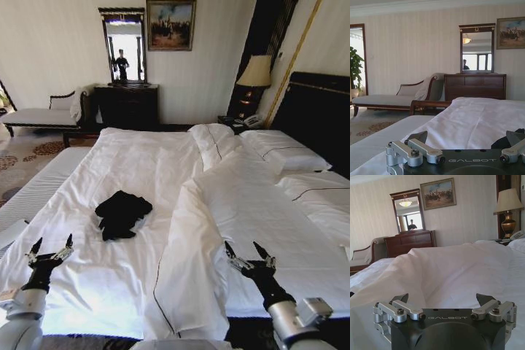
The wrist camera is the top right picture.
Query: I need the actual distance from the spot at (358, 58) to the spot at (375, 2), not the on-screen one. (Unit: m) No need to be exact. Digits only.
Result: 1.57
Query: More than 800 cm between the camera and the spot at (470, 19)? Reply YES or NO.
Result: NO
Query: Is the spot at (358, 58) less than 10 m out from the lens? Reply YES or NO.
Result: YES
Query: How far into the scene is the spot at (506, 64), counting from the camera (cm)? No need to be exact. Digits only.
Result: 339
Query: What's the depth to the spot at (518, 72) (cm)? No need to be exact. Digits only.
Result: 332
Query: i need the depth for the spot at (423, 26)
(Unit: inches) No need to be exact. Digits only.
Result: 153
